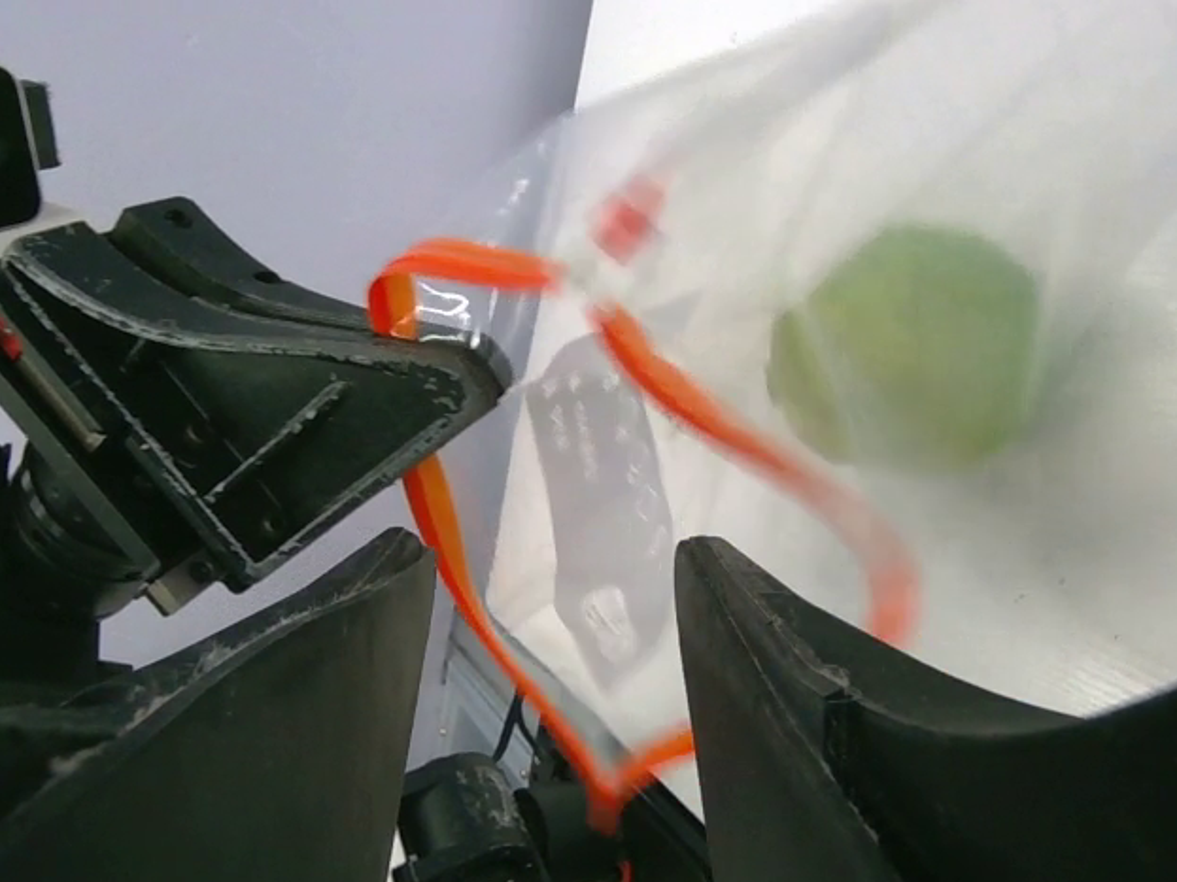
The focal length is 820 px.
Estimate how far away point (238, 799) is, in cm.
6.5
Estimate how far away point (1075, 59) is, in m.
0.318
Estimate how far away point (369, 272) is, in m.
0.662
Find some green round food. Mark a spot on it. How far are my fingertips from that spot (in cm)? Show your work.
Where the fingertips would meet: pixel (550, 550), depth: about 14.9 cm
Green round food: pixel (902, 367), depth: about 37.6 cm
Forward = object depth - fingertip depth = 37.6 - 14.9 = 22.7 cm
Right of the fingertips: about 15.9 cm
Down from the fingertips: about -5.6 cm
Distance = sqrt(forward^2 + right^2 + down^2) = sqrt(22.7^2 + 15.9^2 + (-5.6)^2) = 28.3 cm
